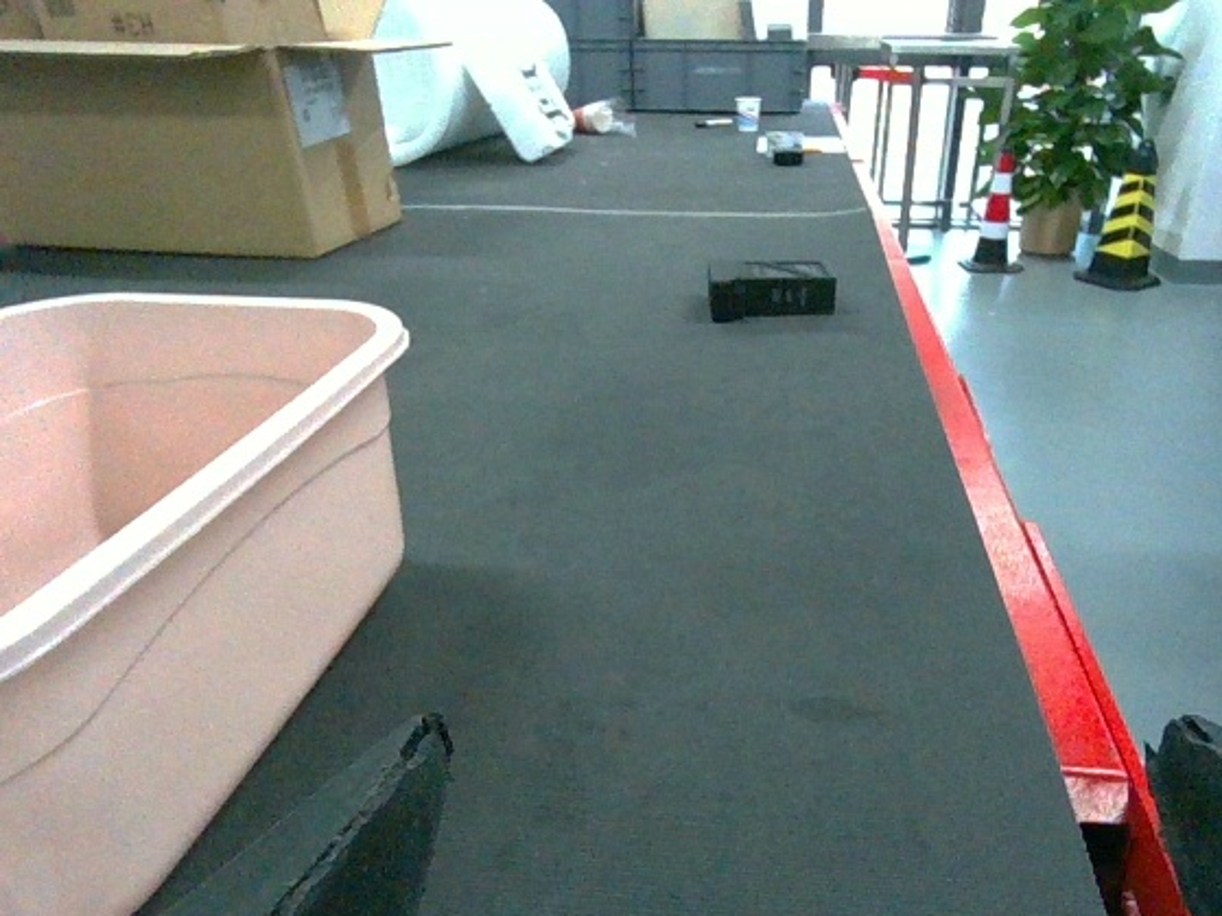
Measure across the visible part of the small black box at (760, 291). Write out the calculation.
Real size ≈ 13.6 cm
Opposite edges: (709, 291), (833, 291)
Size in the image = 833 - 709 = 124 px
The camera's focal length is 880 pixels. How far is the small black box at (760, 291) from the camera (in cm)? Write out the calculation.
Depth = focal length * real size / size in the image = 880 * 13.6 / 124 = 96.5 cm
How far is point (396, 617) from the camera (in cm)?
47.6
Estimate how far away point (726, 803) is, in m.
0.366
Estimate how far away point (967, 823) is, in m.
0.356
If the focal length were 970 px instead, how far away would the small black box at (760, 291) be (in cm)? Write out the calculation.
Depth = focal length * real size / size in the image = 970 * 13.6 / 124 = 106.4 cm
